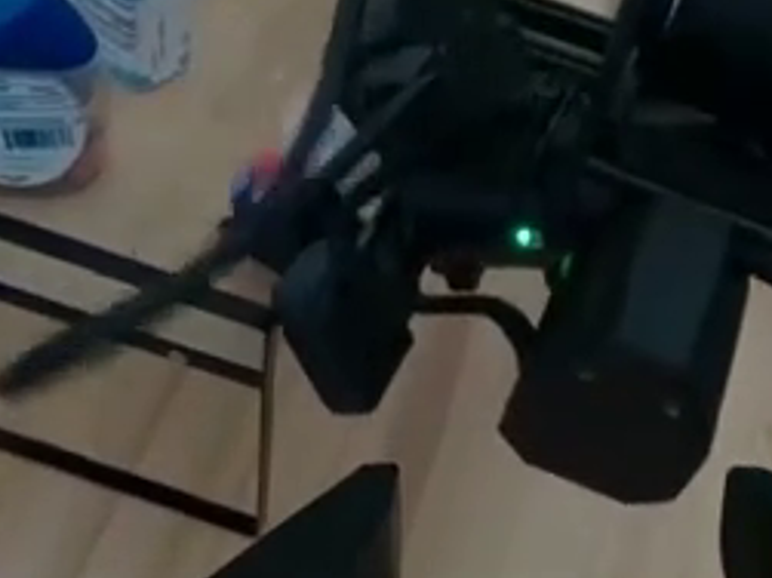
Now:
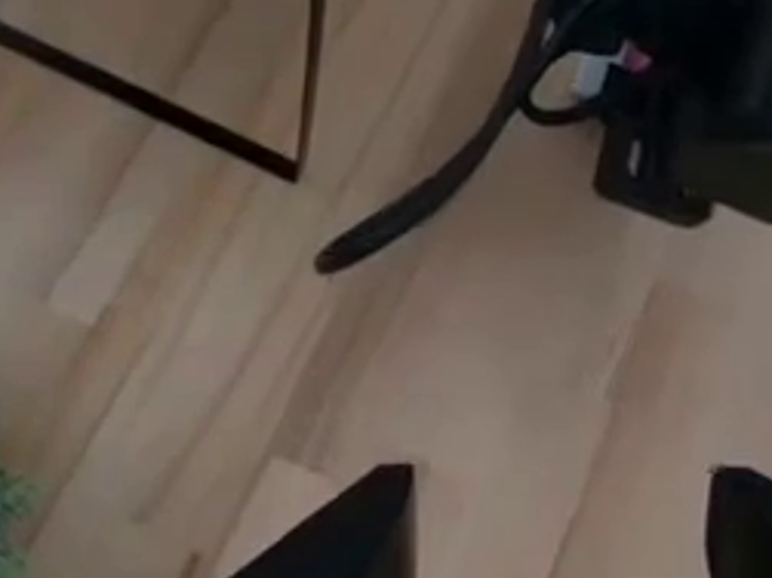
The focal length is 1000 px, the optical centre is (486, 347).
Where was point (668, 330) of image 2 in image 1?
out of view
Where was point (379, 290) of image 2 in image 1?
out of view
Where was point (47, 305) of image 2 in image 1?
out of view
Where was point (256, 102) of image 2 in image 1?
[216, 463]
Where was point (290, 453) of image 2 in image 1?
out of view
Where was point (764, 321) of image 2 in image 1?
out of view
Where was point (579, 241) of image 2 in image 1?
[532, 558]
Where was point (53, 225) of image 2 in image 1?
out of view
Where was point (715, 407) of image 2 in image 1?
out of view
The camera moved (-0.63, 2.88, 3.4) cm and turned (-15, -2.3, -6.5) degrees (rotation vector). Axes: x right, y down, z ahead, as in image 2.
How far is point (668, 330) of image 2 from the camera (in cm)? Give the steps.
Match in image 1: out of view, so can't triangulate
Depth ~ 50.3 cm
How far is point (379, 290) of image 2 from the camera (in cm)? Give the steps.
Match in image 1: out of view, so can't triangulate
Depth ~ 47.5 cm
